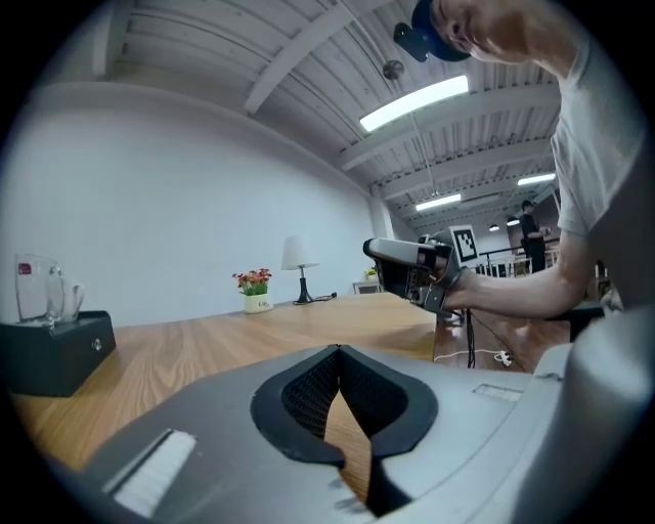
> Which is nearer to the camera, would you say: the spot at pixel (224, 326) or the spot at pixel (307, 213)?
the spot at pixel (224, 326)
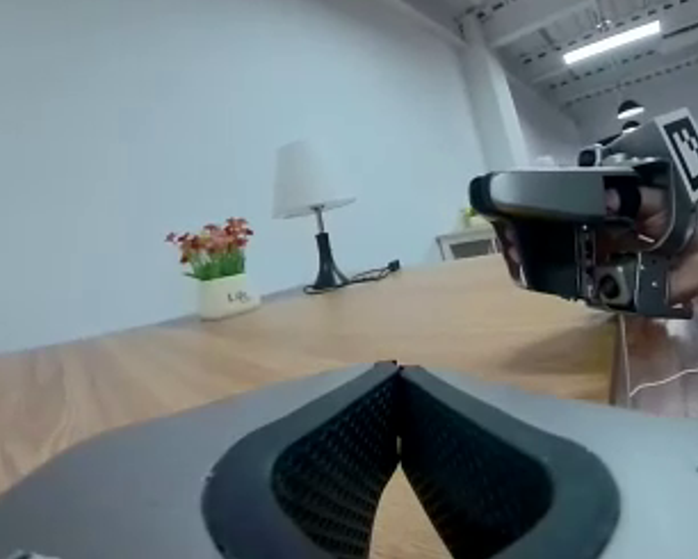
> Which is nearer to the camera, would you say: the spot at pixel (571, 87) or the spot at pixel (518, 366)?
the spot at pixel (518, 366)
